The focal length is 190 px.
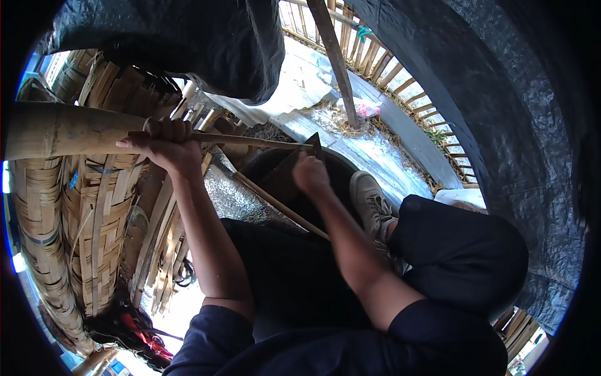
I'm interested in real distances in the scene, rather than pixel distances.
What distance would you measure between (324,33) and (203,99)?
929 millimetres

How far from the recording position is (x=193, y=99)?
1.080m

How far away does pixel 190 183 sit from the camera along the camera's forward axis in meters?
0.269

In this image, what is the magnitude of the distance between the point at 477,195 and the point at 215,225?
3.533 feet

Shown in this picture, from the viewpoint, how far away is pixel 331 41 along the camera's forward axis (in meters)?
0.525

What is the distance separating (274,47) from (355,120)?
0.539 meters

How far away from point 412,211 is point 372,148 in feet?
2.229

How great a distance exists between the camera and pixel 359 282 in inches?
12.83

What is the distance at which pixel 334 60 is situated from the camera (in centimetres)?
61.7

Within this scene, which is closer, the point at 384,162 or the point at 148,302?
the point at 148,302

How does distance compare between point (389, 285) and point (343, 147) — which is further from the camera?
point (343, 147)

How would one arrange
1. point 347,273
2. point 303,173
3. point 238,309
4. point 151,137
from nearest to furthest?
point 151,137
point 238,309
point 347,273
point 303,173

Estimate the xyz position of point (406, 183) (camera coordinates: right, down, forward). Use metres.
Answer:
(0.613, 0.003, 0.967)

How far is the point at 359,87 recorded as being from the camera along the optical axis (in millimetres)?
951

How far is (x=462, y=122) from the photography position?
0.375 m

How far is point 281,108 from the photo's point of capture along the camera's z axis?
87.8cm

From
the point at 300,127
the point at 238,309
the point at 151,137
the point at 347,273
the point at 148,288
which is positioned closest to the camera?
the point at 151,137

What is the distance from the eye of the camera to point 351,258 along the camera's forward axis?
34.8 cm

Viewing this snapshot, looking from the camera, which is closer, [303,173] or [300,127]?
[303,173]

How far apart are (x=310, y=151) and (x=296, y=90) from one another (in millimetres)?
602

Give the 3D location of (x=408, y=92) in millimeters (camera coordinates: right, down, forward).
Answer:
(760, -628, 1064)

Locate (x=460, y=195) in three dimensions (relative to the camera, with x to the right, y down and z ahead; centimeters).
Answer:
(84.0, 6.7, 73.6)

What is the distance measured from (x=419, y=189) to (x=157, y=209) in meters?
1.263
